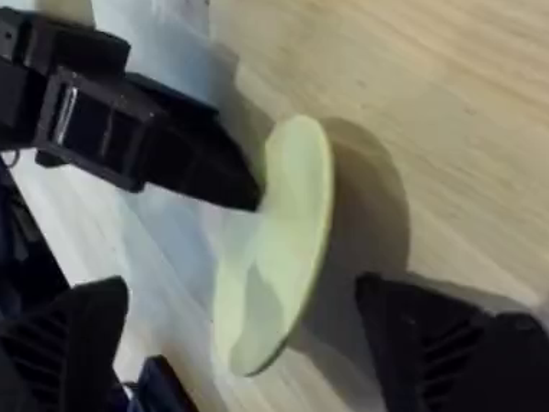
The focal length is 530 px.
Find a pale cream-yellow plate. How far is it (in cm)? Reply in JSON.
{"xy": [274, 241], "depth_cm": 23.1}
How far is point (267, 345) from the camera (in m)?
0.200
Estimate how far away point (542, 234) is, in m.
0.169
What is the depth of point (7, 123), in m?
0.223
